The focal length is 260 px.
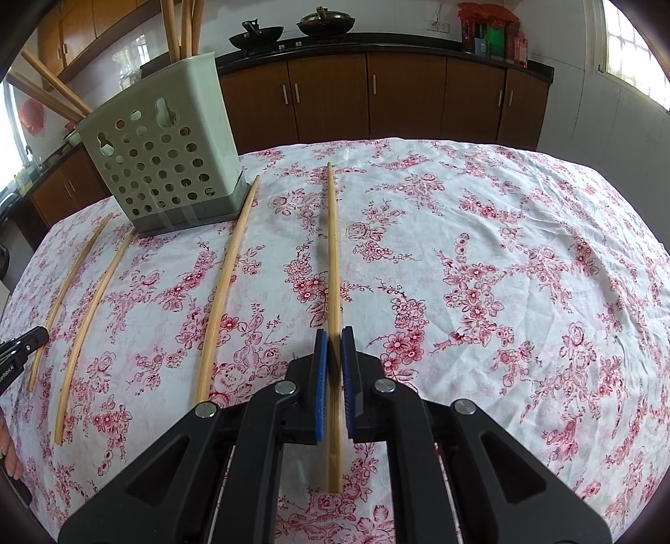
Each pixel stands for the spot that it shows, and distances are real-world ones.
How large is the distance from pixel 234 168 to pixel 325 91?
1102 mm

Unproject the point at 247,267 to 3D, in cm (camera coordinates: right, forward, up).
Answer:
(-5.7, 16.3, 0.3)

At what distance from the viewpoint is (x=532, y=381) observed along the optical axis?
0.311ft

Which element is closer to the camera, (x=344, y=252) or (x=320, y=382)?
(x=320, y=382)

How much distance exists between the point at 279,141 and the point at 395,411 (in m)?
1.353

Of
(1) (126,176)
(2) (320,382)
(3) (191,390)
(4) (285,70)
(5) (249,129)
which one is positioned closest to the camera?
(2) (320,382)

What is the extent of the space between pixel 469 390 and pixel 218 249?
7.22 inches

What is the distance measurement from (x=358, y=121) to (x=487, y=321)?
126.0 centimetres

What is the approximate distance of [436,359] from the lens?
4.46 inches

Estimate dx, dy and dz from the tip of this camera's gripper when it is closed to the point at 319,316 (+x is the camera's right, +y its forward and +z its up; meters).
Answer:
(-0.009, 0.007, 0.013)

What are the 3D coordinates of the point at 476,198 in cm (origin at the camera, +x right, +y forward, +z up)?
(12.7, 19.9, 6.5)

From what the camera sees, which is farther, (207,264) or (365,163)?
(365,163)

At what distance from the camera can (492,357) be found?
109 mm

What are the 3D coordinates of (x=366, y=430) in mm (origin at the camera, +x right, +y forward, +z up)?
(9, 65, -46)

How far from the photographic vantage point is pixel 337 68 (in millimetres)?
903

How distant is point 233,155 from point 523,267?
0.784 feet

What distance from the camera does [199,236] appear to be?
0.192 metres

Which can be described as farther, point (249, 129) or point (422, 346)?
point (249, 129)

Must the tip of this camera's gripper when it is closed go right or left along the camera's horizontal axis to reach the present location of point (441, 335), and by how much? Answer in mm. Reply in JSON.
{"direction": "right", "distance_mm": 54}

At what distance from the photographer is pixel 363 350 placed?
0.121 metres

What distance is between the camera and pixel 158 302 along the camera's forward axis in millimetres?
149

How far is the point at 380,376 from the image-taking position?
8.6 centimetres

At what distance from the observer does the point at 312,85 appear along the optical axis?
3.172 feet

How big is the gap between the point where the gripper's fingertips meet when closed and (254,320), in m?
0.047

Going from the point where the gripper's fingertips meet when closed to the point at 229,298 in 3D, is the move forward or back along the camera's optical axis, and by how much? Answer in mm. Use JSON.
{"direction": "forward", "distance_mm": 19}

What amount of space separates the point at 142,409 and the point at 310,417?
0.367 ft

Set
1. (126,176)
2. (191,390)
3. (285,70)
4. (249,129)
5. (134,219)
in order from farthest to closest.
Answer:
1. (249,129)
2. (285,70)
3. (134,219)
4. (126,176)
5. (191,390)
